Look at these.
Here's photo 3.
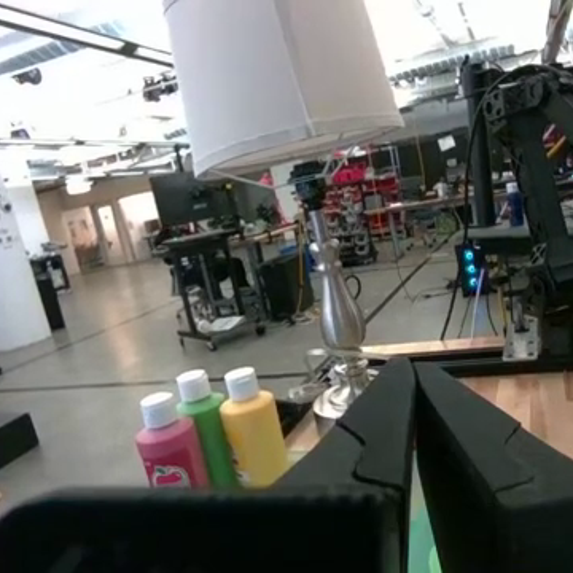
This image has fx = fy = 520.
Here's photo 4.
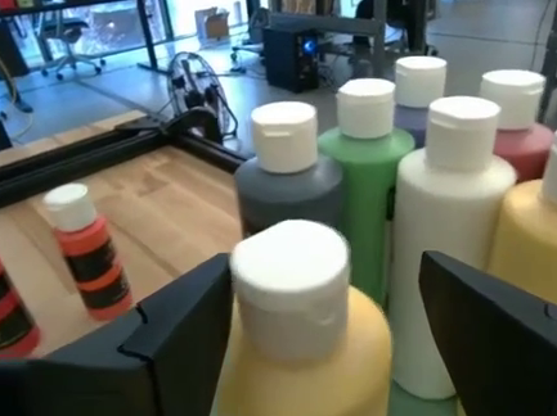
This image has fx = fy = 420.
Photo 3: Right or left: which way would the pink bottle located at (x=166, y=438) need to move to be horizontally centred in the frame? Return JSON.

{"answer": "right"}

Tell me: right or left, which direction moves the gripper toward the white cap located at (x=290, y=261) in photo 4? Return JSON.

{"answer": "left"}

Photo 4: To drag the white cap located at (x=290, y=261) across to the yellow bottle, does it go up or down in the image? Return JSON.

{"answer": "down"}

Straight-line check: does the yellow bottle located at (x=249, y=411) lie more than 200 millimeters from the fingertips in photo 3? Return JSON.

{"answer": true}

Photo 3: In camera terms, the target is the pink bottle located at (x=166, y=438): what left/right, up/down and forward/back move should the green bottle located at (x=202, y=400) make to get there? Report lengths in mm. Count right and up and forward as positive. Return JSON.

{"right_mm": -19, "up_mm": -24, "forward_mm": -35}

